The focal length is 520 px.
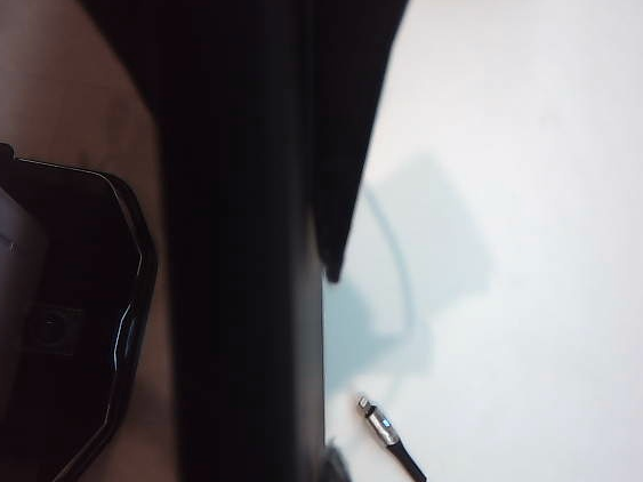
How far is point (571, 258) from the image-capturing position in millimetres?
294

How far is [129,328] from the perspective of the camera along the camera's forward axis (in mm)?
258

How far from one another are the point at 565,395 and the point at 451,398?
0.215 feet

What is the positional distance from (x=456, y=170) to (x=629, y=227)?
11.2cm

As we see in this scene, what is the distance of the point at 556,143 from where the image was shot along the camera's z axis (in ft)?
1.009

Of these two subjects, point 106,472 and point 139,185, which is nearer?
point 106,472

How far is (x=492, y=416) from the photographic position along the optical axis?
0.884 ft

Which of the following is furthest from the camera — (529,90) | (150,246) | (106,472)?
(529,90)

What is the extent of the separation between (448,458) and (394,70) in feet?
0.706

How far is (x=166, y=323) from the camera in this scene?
0.848ft

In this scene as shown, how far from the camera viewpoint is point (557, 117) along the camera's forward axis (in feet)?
1.021

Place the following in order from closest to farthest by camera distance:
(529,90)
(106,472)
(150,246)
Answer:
(106,472) < (150,246) < (529,90)

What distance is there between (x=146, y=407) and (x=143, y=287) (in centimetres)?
5.8

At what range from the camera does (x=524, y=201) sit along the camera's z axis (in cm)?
29.7

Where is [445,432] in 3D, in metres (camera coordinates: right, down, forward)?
(0.064, 0.099, 0.265)

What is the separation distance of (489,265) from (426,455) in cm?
10.7

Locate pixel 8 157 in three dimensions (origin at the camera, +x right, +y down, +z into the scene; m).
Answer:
(-0.158, -0.042, 0.271)

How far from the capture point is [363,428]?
10.21 inches

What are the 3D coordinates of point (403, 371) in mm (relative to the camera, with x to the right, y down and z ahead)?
(43, 68, 268)

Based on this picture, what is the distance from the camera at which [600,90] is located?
0.319 m

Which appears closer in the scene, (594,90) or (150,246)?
(150,246)

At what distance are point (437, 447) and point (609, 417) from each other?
3.94 inches

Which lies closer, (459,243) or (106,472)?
(106,472)
